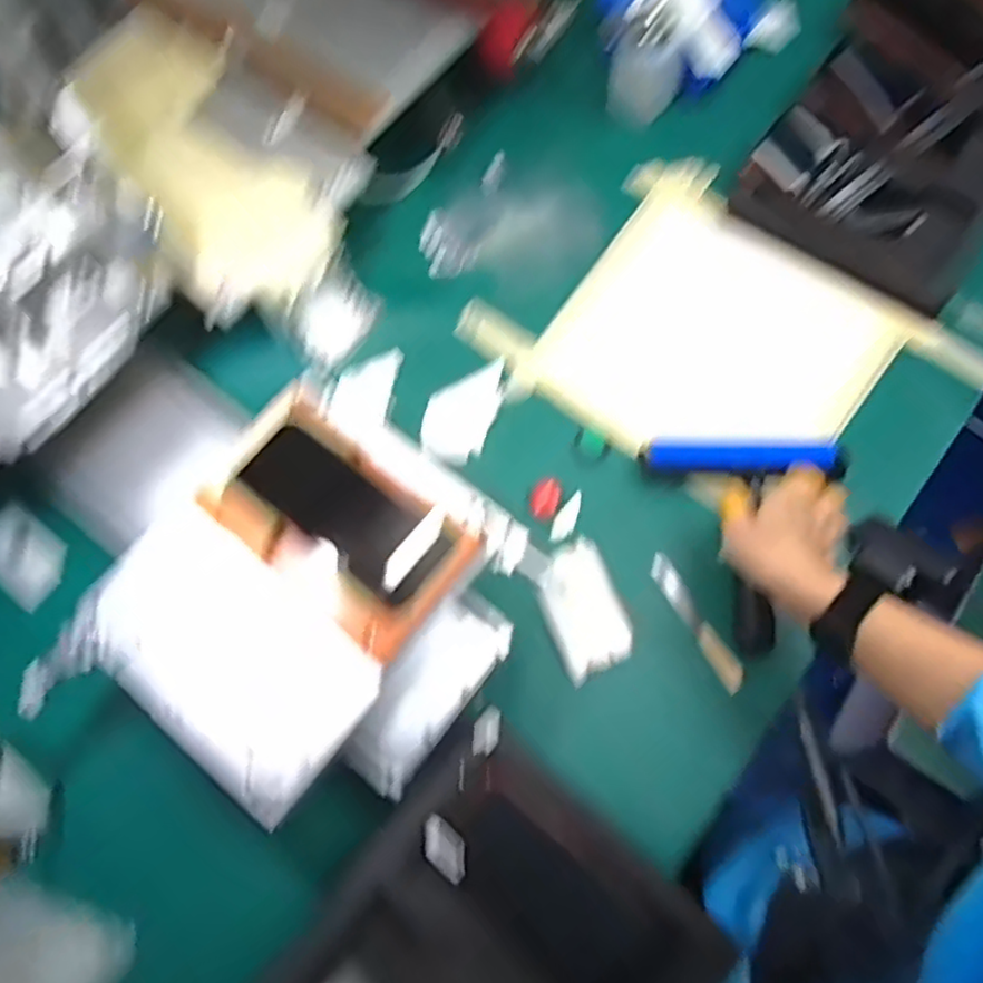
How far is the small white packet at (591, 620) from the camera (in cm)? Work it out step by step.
Edges: (554, 551), (608, 669)
True span ≈ 10.6 cm
Span in pixels = √((608 - 554)² + (669 - 551)²) = 130 px
Focal length ≈ 760 px
Depth = focal length × true span / span in pixels = 760 × 10.6 / 130 = 62.0 cm
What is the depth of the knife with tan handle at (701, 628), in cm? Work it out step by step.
Edges: (653, 557), (741, 687)
True span ≈ 12.8 cm
Span in pixels = √((741 - 653)² + (687 - 557)²) = 157 px
Depth = focal length × true span / span in pixels = 760 × 12.8 / 157 = 62.0 cm
